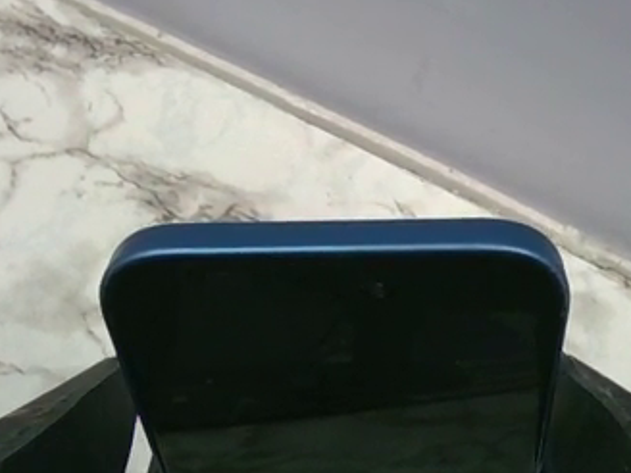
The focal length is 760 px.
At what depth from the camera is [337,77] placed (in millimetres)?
426

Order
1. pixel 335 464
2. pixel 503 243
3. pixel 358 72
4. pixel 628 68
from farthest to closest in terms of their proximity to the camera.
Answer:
pixel 358 72, pixel 628 68, pixel 335 464, pixel 503 243

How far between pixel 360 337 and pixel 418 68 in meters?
0.291

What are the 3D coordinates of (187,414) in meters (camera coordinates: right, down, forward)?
(-0.021, 0.030, 0.127)

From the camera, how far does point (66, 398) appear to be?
0.404 ft

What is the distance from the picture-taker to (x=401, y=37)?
373 mm

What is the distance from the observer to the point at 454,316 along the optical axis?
11.2 cm

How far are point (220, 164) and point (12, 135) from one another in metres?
0.119

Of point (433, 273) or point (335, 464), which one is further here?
point (335, 464)

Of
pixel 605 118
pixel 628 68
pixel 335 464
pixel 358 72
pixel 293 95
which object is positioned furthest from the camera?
pixel 293 95

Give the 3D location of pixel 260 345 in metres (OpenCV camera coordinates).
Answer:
(-0.008, 0.017, 0.117)

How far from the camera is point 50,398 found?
12.3 centimetres

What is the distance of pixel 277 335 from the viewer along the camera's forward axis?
0.116 m

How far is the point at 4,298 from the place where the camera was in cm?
39.8

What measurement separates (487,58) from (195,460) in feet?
0.892

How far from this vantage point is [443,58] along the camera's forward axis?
1.214ft

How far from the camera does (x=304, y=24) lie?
0.404 meters

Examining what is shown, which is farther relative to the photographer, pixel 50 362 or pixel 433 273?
pixel 50 362

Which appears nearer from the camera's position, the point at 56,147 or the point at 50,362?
the point at 50,362

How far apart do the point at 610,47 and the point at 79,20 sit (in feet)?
1.043

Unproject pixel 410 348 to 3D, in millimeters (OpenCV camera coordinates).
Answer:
(15, 17, 116)

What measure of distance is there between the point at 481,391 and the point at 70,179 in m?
0.352

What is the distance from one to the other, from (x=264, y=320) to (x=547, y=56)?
26.2 cm
